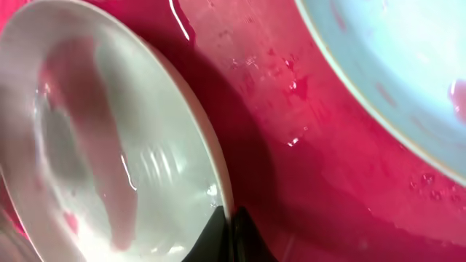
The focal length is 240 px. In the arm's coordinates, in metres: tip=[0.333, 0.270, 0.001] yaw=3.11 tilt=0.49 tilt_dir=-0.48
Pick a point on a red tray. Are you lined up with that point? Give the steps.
Red tray: at (292, 138)
Where the gripper would land: (239, 205)
Error right in the picture ~ 0.021 m
Error up in the picture ~ 0.033 m
Picture right, in the arm's axes = (cos(yaw), sin(yaw)) = (cos(3.11), sin(3.11)) = (-1.000, 0.032)
Picture up, in the arm's axes = (-sin(yaw), cos(yaw)) = (-0.032, -1.000)
Move = error right * picture right + error up * picture up = 0.021 * (-1.000, 0.032) + 0.033 * (-0.032, -1.000) = (-0.022, -0.032) m
Goal = tip + move = (0.333, 0.270) + (-0.022, -0.032) = (0.311, 0.238) m
Length of the move = sqrt((-0.022)**2 + (-0.032)**2) = 0.039 m
Lined up (within 0.02 m)? 0.039 >= 0.02, so no
